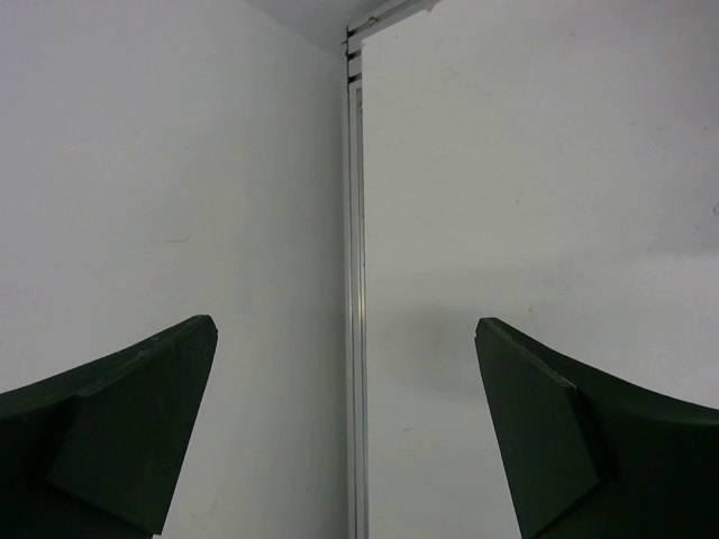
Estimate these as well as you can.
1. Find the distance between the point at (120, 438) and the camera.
About 3.6 in.
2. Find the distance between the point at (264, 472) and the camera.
About 20.0 in.
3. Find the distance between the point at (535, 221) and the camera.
About 14.3 in.
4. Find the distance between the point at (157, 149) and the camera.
About 16.9 in.
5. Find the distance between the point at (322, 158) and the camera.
About 23.6 in.
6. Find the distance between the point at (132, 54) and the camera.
About 16.3 in.
